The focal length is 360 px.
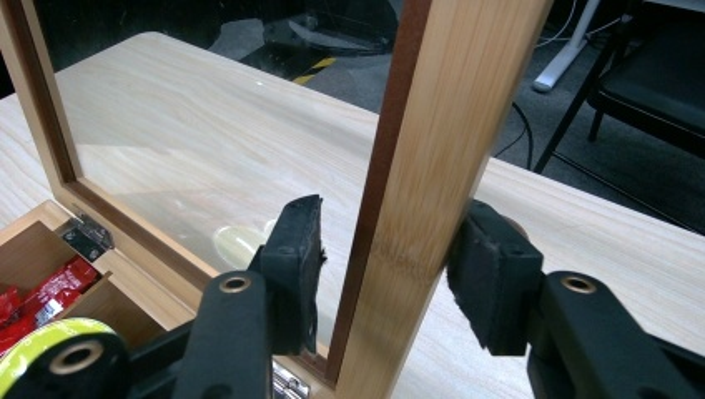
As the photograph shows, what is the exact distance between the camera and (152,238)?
18.6 centimetres

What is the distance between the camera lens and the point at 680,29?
0.870m

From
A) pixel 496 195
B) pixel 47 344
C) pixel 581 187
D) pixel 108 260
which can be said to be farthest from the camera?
pixel 581 187

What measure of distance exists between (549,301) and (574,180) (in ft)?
4.207

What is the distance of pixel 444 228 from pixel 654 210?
4.388 ft

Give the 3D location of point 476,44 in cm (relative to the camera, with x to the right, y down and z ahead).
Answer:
(2.1, -2.6, 6.1)

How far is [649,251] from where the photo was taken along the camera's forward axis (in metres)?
0.266

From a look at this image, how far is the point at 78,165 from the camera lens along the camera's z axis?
0.205 metres

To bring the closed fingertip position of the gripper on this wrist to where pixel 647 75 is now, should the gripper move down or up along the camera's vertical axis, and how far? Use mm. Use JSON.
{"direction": "up", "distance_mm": 272}

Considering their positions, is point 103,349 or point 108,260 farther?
point 108,260

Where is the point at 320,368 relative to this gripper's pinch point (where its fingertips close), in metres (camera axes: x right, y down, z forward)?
(-0.021, 0.059, 0.027)

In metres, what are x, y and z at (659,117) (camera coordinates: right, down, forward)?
(0.620, -0.165, 0.723)

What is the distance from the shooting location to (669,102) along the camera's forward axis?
0.718 meters

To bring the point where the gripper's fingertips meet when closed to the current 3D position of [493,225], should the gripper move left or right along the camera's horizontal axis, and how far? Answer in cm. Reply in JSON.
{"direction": "right", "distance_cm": 2.3}

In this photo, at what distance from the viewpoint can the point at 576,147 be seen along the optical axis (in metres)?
1.271

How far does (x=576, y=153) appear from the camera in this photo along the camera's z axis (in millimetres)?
1252

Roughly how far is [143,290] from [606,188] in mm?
1313

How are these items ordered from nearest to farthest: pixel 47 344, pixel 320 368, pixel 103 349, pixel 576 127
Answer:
pixel 103 349 < pixel 320 368 < pixel 47 344 < pixel 576 127

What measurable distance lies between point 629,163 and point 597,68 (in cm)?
59.3

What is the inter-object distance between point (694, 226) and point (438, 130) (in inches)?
54.81

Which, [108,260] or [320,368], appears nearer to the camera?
[320,368]

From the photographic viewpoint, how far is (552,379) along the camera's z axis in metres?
0.064

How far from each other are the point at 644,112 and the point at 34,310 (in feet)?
3.192

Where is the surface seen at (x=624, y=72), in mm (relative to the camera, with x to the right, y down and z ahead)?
(600, -280, 790)

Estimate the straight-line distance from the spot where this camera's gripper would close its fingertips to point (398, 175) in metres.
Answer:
0.036

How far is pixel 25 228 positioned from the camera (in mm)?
205

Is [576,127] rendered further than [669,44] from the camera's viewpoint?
Yes
